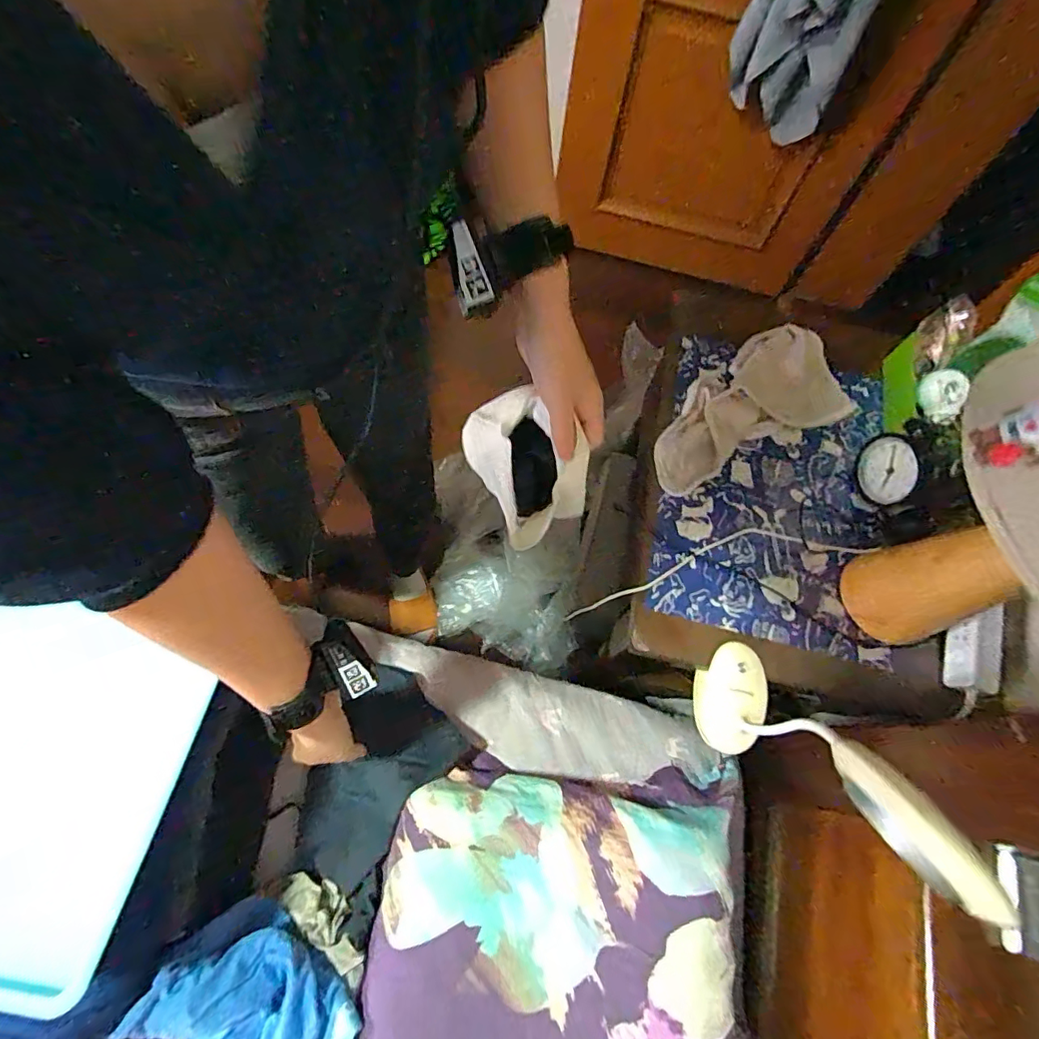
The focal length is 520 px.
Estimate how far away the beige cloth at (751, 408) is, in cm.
75.1
